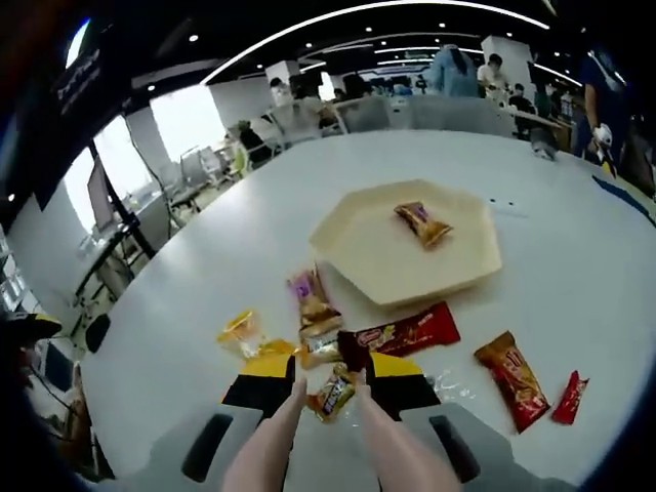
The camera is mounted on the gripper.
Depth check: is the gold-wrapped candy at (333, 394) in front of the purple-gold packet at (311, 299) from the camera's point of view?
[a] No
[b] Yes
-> b
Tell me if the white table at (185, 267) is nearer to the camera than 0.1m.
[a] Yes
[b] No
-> b
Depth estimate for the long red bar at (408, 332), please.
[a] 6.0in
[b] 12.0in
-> a
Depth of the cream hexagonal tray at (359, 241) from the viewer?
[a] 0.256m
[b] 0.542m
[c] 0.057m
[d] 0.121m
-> a
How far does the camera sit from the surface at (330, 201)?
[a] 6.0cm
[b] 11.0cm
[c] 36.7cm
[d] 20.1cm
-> c
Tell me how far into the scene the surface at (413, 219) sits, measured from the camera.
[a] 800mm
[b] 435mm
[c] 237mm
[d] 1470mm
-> c
